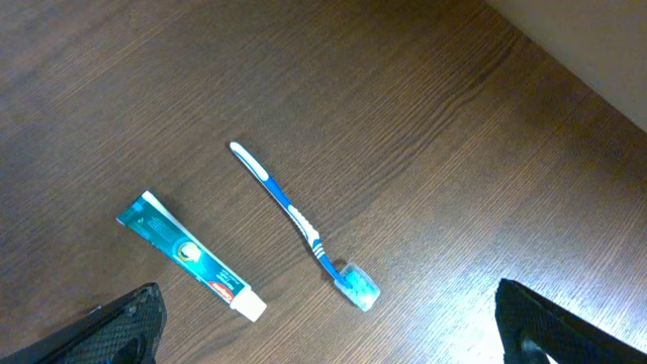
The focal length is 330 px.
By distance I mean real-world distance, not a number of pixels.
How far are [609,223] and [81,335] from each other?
408 millimetres

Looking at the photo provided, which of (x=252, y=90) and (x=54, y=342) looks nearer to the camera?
(x=54, y=342)

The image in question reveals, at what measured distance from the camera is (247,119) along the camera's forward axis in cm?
31.8

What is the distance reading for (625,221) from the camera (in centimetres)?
31.3

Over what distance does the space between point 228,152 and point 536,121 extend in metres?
0.312

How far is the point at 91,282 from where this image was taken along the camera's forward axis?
273mm

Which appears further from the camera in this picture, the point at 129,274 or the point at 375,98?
the point at 375,98

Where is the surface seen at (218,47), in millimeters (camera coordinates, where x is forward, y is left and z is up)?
(338, 105, 138)

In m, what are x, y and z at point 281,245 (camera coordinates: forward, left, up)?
(0.290, 0.034, -0.057)

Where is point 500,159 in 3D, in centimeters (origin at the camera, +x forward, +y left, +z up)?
(32.3, -17.9, 2.1)

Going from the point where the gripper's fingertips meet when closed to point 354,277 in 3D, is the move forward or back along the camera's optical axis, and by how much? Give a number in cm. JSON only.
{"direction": "forward", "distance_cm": 17.9}

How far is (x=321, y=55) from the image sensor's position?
1.122 feet

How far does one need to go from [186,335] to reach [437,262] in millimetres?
223

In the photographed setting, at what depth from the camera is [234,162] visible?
0.307m

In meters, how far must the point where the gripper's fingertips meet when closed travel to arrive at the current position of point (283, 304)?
0.198

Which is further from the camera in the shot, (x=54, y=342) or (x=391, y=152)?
(x=391, y=152)

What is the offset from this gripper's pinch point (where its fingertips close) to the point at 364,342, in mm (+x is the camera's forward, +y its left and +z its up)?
(178, -37, -100)

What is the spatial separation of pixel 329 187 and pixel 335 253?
60 mm

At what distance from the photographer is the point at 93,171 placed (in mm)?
298

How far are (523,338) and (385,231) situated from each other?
21.7 centimetres

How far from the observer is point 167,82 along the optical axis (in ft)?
1.064

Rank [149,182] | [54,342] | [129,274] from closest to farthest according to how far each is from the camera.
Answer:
1. [54,342]
2. [129,274]
3. [149,182]

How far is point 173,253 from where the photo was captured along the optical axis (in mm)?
268

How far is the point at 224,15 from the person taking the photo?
1.141ft

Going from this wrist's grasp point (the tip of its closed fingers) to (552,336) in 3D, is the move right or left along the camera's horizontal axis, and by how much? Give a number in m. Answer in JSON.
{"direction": "right", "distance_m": 0.051}

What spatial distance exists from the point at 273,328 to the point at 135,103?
0.808ft

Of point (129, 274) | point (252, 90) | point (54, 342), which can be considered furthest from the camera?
point (252, 90)
